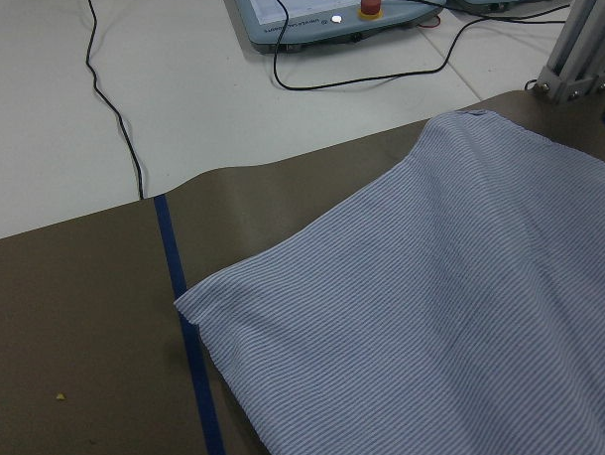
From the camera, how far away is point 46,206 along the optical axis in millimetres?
521

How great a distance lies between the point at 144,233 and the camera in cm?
36.7

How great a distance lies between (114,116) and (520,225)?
504 mm

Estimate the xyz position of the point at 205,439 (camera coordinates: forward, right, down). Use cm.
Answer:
(27.8, -5.9, 12.9)

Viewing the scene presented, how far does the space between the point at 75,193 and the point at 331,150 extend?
1.024 feet

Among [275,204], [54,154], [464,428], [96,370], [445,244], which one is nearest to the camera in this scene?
[464,428]

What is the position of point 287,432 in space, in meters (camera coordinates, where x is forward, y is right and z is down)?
(0.277, -0.009, 0.124)

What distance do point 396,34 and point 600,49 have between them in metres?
0.344

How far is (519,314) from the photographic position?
0.317 metres

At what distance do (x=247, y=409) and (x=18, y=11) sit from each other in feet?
2.620

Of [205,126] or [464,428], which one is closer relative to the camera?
[464,428]

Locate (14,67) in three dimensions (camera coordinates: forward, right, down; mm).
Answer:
(674, -424, -236)

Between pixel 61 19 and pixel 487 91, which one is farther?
pixel 61 19

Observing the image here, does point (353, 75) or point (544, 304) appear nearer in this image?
point (544, 304)

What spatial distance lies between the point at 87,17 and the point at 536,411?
80.9 cm

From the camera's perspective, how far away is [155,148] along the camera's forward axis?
0.570 metres

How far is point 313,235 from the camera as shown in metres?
0.356

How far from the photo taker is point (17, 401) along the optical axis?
0.294 meters

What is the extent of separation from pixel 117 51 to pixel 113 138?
188 mm

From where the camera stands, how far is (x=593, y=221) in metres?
0.358

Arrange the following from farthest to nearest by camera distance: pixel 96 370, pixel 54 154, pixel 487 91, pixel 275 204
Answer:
pixel 487 91
pixel 54 154
pixel 275 204
pixel 96 370

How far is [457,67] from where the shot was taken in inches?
25.13

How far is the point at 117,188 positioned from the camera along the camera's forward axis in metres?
0.534
